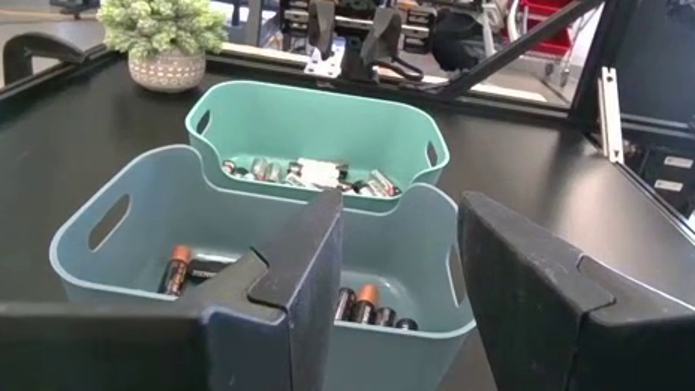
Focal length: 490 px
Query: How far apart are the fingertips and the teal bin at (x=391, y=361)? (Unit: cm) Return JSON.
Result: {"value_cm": 15.3}
